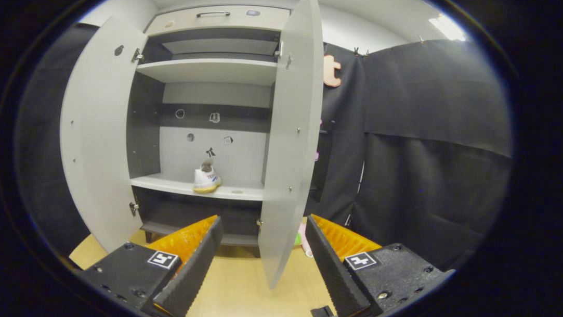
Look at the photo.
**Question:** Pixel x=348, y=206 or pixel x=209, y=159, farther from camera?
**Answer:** Pixel x=348, y=206.

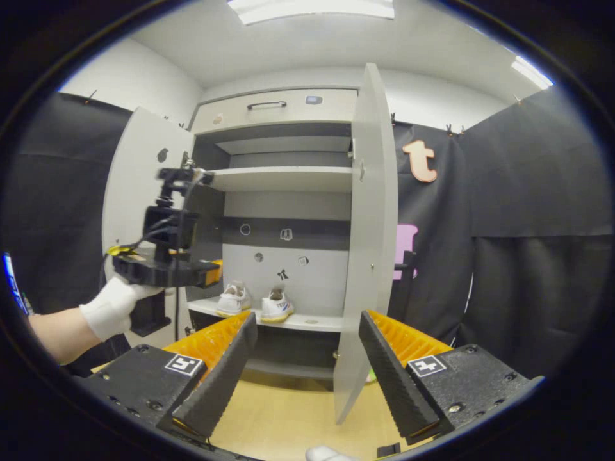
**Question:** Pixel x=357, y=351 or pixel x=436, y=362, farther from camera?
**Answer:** Pixel x=357, y=351.

